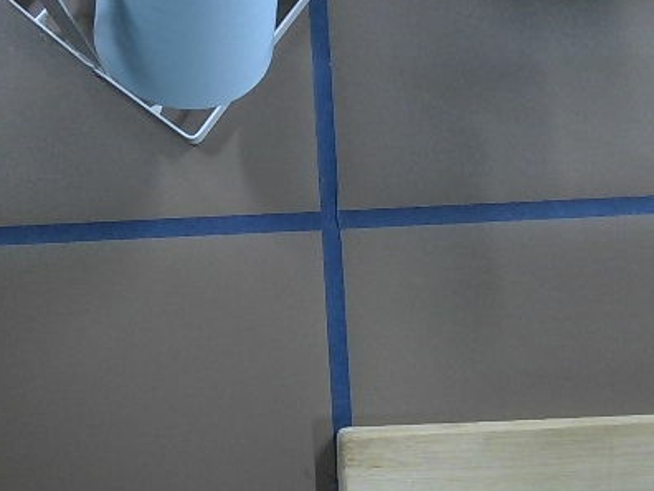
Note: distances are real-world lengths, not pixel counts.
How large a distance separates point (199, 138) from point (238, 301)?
3.43 inches

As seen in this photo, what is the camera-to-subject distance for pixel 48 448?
0.378 metres

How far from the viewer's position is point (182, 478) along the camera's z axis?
38.2 cm

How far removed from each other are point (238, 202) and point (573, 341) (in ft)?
0.612

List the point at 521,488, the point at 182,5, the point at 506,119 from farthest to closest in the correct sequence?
the point at 506,119 > the point at 521,488 > the point at 182,5

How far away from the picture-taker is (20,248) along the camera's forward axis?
0.387m

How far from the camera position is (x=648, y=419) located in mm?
391

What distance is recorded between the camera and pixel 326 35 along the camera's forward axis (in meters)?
0.412

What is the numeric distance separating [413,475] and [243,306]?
11.7 centimetres

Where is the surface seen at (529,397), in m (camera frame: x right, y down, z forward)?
(0.102, 0.077, 0.400)

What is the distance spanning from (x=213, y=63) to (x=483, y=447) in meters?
0.225

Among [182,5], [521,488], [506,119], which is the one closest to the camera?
[182,5]

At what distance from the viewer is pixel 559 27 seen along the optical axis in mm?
422

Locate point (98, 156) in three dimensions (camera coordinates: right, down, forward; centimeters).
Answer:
(-12.0, -4.7, 39.5)

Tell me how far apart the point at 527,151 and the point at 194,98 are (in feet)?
0.638

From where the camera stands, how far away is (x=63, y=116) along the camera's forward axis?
0.396 m

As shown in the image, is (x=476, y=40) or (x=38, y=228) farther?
(x=476, y=40)

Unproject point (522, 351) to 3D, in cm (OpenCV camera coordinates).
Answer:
(10.0, 5.4, 40.3)

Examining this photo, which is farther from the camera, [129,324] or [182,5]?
[129,324]

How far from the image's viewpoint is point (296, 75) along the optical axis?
408 mm

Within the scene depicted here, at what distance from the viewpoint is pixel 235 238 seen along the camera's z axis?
39.7cm

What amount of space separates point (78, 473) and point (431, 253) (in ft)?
0.693

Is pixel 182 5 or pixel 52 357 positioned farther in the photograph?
pixel 52 357
